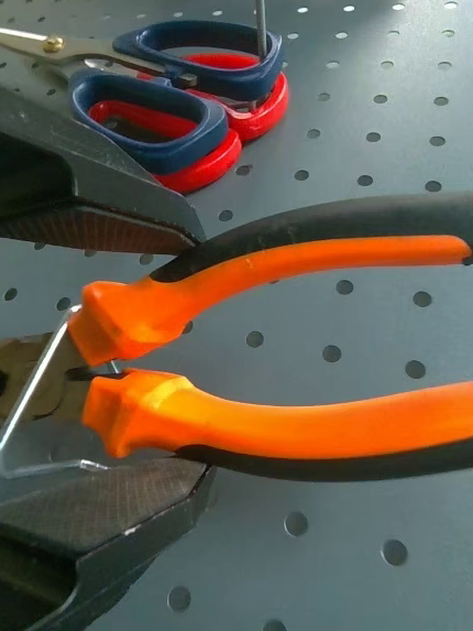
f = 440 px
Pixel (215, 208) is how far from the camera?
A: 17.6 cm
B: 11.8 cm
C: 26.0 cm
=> A: 17.6 cm
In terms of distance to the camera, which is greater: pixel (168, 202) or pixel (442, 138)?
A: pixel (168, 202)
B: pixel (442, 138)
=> B: pixel (442, 138)
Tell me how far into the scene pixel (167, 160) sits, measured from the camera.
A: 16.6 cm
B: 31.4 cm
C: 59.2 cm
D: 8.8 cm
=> A: 16.6 cm
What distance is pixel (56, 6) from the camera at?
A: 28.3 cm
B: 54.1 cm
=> A: 28.3 cm
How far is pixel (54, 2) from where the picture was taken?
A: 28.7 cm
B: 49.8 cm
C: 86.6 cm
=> A: 28.7 cm
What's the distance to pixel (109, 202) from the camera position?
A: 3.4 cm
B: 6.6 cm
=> B: 6.6 cm
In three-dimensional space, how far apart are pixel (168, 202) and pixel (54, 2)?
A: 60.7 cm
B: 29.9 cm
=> B: 29.9 cm
